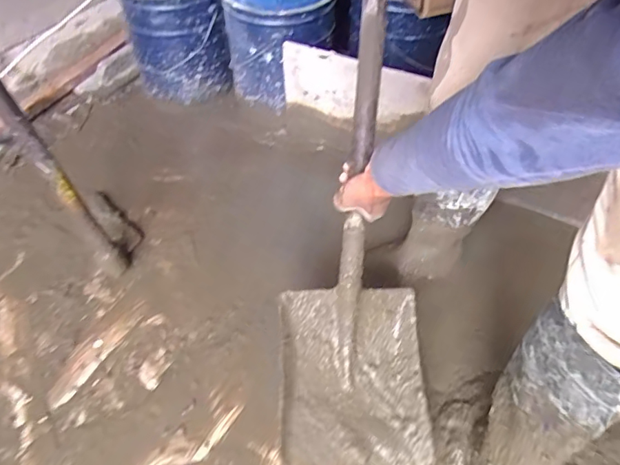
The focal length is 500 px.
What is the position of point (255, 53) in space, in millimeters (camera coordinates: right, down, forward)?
(-142, -461, 1263)

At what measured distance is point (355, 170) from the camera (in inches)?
30.59

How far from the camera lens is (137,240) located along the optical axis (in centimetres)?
120.0

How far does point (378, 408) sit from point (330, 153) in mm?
747

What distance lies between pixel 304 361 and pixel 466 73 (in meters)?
0.526

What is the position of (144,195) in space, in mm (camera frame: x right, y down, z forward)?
(-444, -98, 1320)

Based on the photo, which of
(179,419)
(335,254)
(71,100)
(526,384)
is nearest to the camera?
(526,384)

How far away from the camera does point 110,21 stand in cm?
194.7

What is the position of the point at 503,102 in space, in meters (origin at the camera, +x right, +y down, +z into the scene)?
(0.129, -0.087, 0.337)

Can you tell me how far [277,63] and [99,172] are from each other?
56.6cm

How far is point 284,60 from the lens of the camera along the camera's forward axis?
1.243m

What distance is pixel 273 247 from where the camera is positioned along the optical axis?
1245 mm

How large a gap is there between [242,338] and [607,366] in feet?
2.195

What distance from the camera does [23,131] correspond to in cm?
87.0

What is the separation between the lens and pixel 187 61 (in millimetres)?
1396

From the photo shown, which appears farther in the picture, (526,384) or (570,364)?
(526,384)

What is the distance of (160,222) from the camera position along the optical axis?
126.3 cm

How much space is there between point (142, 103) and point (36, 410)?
3.042 ft

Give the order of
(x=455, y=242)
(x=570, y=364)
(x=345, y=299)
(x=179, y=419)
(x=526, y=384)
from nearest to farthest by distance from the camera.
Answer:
(x=570, y=364), (x=526, y=384), (x=345, y=299), (x=179, y=419), (x=455, y=242)

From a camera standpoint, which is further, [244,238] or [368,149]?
[244,238]

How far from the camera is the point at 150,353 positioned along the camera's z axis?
3.380 ft

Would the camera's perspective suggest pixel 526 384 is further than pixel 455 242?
No

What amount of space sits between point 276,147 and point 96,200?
50.3 cm
